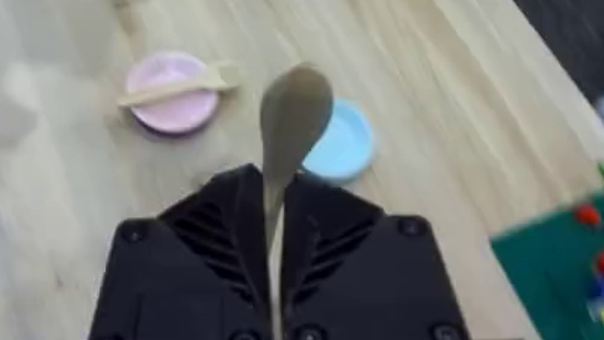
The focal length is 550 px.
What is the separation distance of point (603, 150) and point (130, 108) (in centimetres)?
45.5

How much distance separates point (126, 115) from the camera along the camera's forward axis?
1.566ft

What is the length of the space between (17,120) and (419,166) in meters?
0.356

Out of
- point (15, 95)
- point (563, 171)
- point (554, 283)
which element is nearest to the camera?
point (15, 95)

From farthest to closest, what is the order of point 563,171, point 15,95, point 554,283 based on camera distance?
point 563,171, point 554,283, point 15,95

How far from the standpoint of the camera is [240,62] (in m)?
0.519

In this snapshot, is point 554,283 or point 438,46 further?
point 438,46

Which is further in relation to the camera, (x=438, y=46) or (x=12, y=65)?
(x=438, y=46)

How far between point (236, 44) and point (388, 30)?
0.522 ft

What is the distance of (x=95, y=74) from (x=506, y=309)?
0.409 metres

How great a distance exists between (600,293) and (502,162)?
0.448ft

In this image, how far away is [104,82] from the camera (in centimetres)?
48.5

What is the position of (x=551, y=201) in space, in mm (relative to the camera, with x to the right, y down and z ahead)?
(230, 29, 528)

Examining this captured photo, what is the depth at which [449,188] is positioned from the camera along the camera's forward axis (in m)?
0.512

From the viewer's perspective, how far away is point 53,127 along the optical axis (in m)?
0.460

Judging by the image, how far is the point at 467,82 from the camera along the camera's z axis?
56.1 centimetres

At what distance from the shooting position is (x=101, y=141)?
18.28 inches

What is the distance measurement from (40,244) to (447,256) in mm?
335

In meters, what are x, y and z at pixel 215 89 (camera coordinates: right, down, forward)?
(-0.078, -0.072, 0.489)

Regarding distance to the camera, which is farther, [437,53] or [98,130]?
[437,53]

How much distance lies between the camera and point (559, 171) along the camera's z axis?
542 millimetres

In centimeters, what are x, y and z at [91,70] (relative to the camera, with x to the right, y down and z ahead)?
(-19.1, -9.1, 48.6)

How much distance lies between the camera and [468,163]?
52.6 cm
